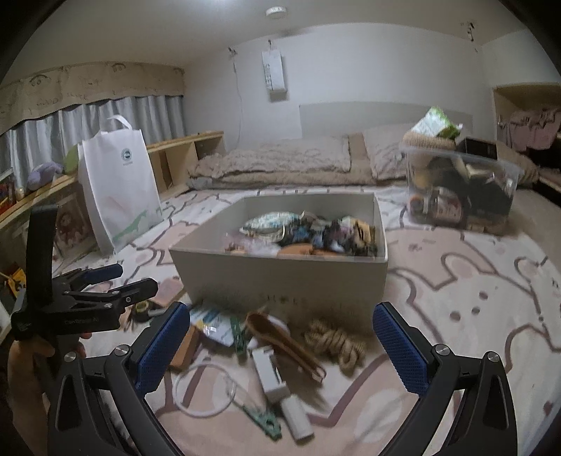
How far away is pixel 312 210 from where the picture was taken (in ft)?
1.55

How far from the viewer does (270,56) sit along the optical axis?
3.054 ft

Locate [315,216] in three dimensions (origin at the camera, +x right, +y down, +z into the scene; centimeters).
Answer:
(7.3, -5.5, 47.5)

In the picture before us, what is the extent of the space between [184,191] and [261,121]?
2.231 feet

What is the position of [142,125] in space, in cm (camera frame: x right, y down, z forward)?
(-88.2, -73.1, 100.9)

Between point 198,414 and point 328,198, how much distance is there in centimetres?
44.1

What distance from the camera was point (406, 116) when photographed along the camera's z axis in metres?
0.98

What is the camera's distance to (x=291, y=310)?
0.27 meters

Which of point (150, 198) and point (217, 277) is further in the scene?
point (150, 198)

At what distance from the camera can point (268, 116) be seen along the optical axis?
1238 mm

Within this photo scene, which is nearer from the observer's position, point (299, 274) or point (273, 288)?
point (299, 274)

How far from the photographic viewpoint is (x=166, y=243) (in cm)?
58.6

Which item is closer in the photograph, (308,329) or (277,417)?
(277,417)

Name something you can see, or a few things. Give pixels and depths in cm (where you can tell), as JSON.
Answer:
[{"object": "brown wooden spoon", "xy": [284, 340], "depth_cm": 20.0}, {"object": "grey open box", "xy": [280, 280], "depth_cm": 25.1}, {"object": "clear plastic bin", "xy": [459, 182]}, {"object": "green clip", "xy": [262, 419], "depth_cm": 15.8}, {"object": "white tote bag", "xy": [117, 186], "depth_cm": 50.8}, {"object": "white block", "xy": [269, 373], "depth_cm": 17.8}]

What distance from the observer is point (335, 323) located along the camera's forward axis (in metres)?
0.25

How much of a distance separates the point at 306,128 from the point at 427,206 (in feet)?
3.23

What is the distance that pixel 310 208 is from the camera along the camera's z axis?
473 mm

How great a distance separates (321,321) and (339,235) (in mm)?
132
